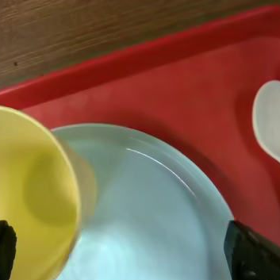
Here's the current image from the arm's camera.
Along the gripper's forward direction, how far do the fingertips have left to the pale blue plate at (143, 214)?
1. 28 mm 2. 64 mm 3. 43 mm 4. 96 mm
2. 64 mm
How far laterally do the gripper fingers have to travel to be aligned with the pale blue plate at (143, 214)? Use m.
right: 0.017 m
